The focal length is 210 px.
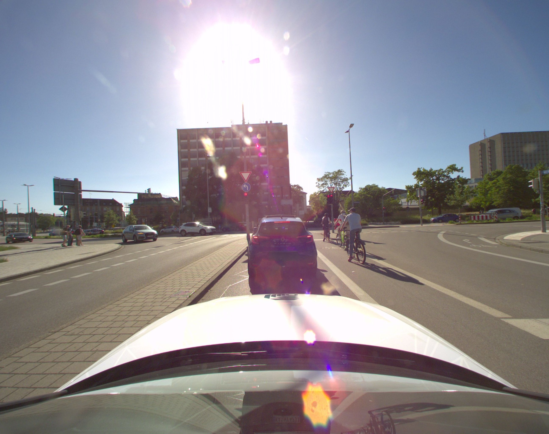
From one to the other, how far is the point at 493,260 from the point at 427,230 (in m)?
10.5

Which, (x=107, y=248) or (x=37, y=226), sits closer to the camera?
(x=107, y=248)

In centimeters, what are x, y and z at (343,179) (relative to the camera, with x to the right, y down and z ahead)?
(2093, -1161, 6632)

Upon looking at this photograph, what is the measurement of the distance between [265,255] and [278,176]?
7674 cm

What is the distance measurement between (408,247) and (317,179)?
60.5 meters

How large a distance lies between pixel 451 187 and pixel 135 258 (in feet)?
184

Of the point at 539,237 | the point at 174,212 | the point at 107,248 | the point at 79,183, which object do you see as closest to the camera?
the point at 539,237

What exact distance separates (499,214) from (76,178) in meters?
46.7

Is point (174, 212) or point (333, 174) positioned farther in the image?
point (174, 212)

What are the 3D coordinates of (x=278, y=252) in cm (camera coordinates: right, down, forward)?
(1, 90, 507)

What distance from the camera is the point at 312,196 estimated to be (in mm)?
79601

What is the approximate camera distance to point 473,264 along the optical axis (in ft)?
20.1

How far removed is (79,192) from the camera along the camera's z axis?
19736mm

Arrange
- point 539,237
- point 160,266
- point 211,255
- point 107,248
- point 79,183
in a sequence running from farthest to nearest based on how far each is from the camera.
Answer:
point 79,183, point 107,248, point 539,237, point 211,255, point 160,266

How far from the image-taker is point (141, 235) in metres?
18.4

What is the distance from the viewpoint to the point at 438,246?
372 inches

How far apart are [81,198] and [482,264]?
28882 millimetres

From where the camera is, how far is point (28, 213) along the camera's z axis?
57.6 m

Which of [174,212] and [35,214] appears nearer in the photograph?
[35,214]

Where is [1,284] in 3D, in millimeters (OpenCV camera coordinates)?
(-7981, 1946, 5917)

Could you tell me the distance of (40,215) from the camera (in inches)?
2157

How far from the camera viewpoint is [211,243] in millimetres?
13733

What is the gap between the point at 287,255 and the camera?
500cm
